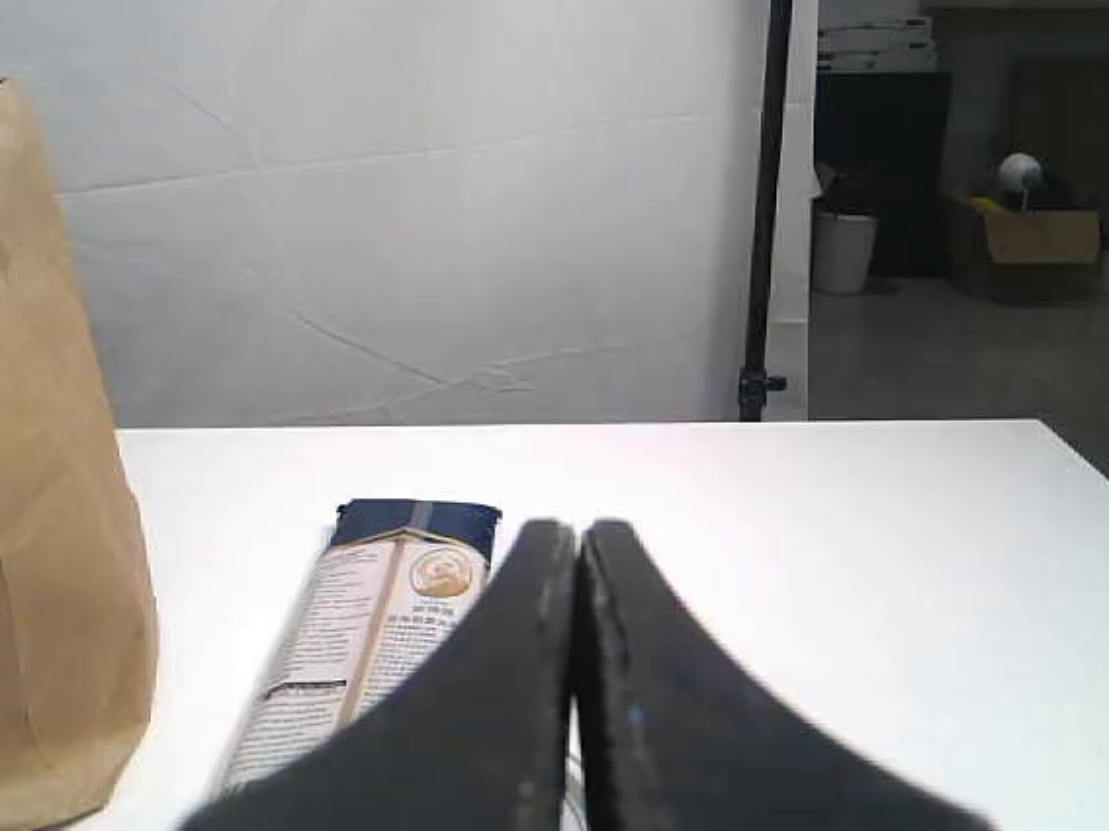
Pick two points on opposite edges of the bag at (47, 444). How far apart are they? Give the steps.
Physical span ~ 26.4 cm
Edge pixels: (47, 163), (47, 828)
Apparent span = 828 - 163 = 665 px
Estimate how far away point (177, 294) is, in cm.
100.2
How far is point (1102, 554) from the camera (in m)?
0.589
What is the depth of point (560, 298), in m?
1.005
